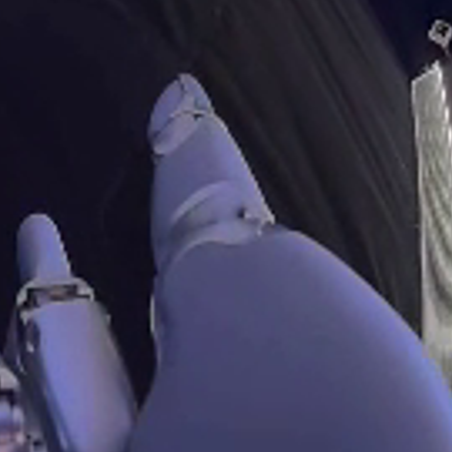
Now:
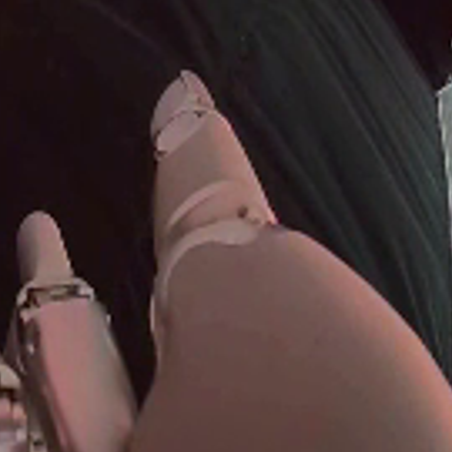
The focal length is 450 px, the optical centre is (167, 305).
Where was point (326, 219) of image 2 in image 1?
[299, 204]
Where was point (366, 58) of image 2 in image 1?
[342, 41]
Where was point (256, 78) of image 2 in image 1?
[228, 52]
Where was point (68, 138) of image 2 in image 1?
[32, 100]
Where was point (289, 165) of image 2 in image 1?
[258, 141]
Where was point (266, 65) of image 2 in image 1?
[239, 39]
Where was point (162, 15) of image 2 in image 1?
out of view
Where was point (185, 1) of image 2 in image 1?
out of view
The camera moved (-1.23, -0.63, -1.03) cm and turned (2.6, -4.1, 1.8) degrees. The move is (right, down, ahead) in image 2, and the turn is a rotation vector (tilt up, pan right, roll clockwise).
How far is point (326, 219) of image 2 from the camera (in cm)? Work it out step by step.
In image 1: (299, 204)
Lens distortion: too large to triangulate
Estimated depth: about 111.7 cm
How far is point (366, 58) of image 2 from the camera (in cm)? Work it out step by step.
In image 1: (342, 41)
Lens distortion: too large to triangulate
Estimated depth: about 178.6 cm
